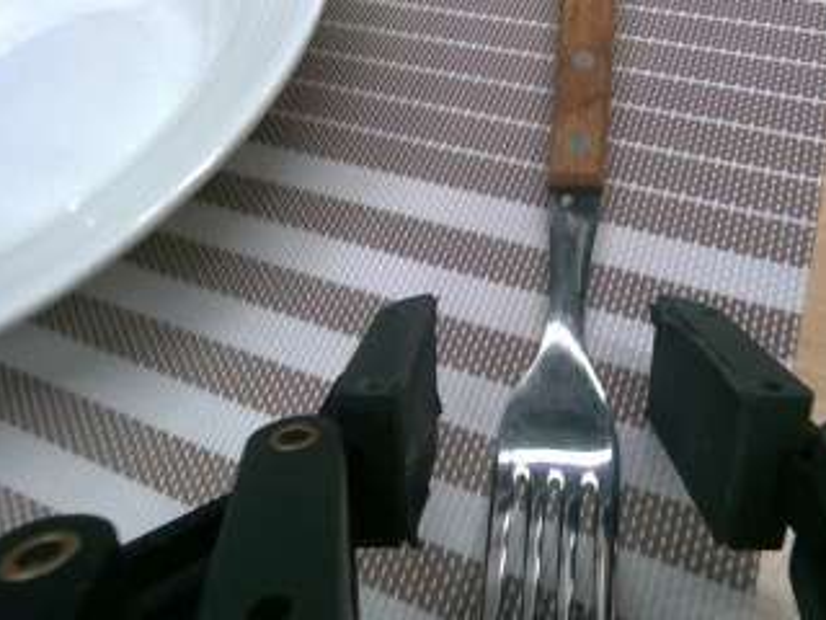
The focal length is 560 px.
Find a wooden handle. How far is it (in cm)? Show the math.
Location: (576, 153)
Edge pixels: (557, 93), (611, 97)
Size in the image = √((611 - 557)² + (97 - 93)²) = 54 px
Real size ≈ 1.3 cm
Depth = focal length · real size / size in the image = 560 · 1.3 / 54 = 13.5 cm
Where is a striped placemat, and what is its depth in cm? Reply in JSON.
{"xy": [370, 205], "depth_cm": 14.3}
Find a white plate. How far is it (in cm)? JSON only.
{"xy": [112, 91], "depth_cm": 16.6}
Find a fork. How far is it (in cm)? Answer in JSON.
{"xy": [556, 463], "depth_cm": 9.4}
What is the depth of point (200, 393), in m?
0.13
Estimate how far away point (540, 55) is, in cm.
15.9
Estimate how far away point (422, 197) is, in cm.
14.2
